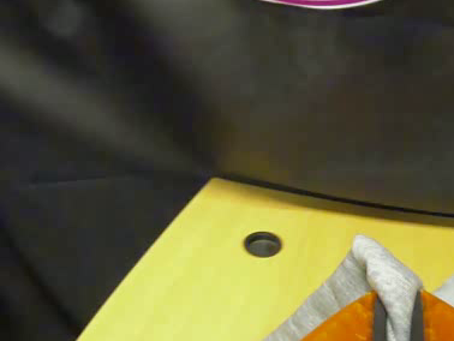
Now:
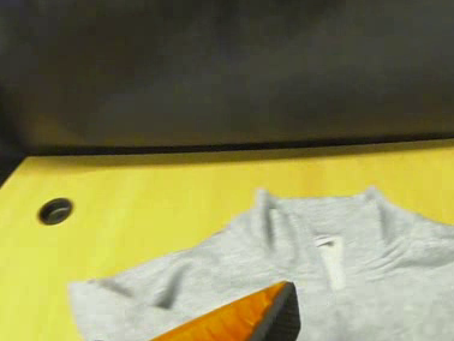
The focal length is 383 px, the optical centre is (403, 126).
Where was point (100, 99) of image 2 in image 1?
[329, 155]
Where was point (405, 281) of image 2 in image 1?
out of view
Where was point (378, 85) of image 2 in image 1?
out of view
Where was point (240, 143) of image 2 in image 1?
[439, 210]
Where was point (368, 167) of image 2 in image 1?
out of view
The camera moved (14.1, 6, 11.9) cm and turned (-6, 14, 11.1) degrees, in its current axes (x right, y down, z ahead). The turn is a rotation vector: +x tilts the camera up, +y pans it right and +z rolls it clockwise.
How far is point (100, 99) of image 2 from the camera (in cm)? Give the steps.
Same point in image 1: (329, 155)
Lens distortion: too large to triangulate
Depth ≈ 34.2 cm
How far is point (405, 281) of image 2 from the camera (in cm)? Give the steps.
Same point in image 1: out of view, so can't triangulate
Depth ≈ 27.7 cm
